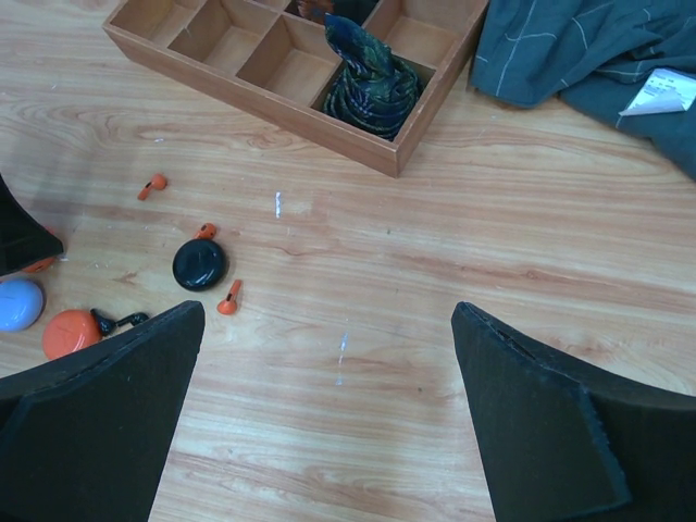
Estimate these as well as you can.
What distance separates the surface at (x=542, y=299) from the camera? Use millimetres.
Roughly 342 millimetres
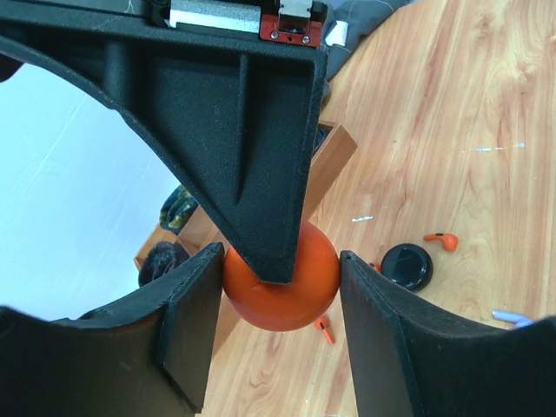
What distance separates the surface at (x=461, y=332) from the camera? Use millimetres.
Roughly 61 millimetres
